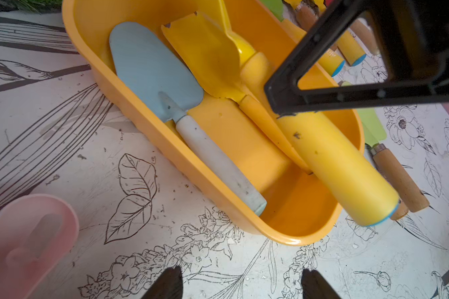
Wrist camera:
Could you tell me how far to the left or right the blue trowel @ x=154, y=65 is from the fingers? Use meters.
Answer: Left 0.077 meters
By how much should the gripper move forward to bring its tips level with the blue trowel @ x=154, y=65? Use meters.
Answer: 0.144 meters
